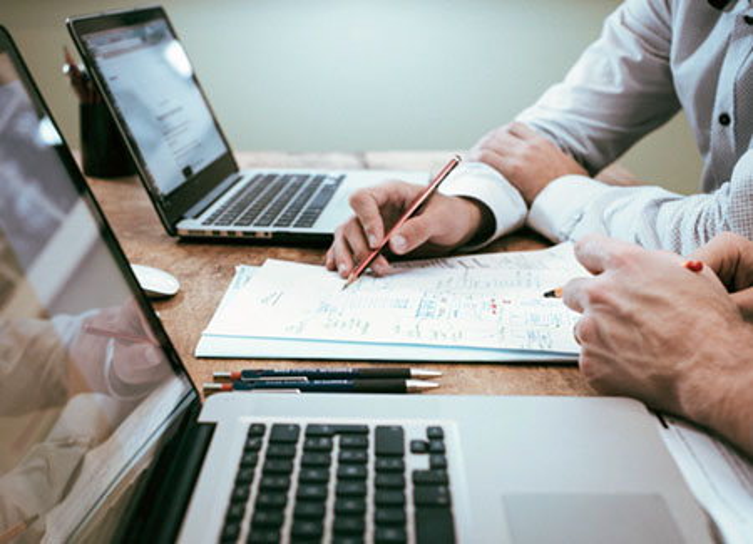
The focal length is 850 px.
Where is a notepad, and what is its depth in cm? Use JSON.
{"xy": [400, 312], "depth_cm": 60.7}
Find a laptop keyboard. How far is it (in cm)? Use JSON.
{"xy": [276, 201], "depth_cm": 80.9}
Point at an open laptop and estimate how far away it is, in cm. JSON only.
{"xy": [199, 141], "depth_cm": 85.9}
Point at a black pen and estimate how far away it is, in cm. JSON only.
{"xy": [328, 385], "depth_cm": 52.9}
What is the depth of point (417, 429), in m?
0.480
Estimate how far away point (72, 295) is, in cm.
46.1
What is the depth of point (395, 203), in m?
0.734
